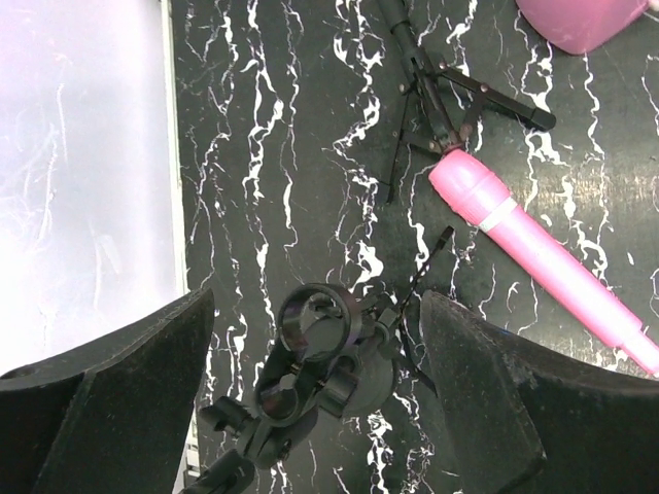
Operator: Is the spot at pixel 239,191 less than 600 mm out from the lens?
Options: Yes | No
Robot: Yes
Operator: Tell me: the spot at pixel 310,188 or the spot at pixel 173,330, which is nearer the camera?
Options: the spot at pixel 173,330 | the spot at pixel 310,188
Robot: the spot at pixel 173,330
Operator: Quick one: depth of the spot at pixel 259,35?
Options: 825 mm | 1530 mm | 445 mm
Robot: 445 mm
Operator: How far is the spot at pixel 343,279 from me, looking through this camera?
Options: 424 mm | 208 mm
Robot: 424 mm
Operator: what depth is the spot at pixel 458,380 at
Options: 64 mm | 110 mm | 191 mm
Robot: 110 mm
